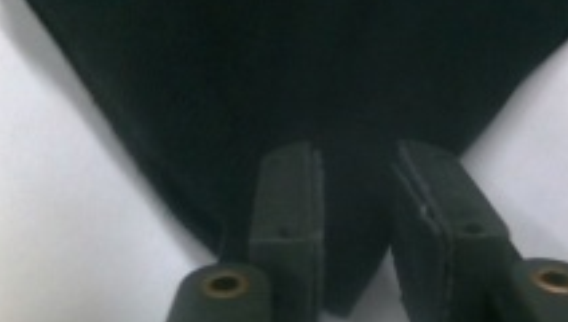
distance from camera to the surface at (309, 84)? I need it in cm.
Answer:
15.1 centimeters
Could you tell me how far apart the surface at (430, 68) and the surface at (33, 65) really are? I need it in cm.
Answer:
10.9 centimeters
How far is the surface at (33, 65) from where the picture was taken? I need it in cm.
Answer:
16.4 centimeters
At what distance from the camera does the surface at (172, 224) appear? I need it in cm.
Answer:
12.9 centimeters
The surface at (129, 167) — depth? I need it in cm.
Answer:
13.9 centimeters
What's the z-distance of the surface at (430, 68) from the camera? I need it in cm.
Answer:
15.3 centimeters
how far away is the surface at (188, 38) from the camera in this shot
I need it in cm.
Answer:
16.2 centimeters
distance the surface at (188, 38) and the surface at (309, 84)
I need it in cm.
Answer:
3.7 centimeters
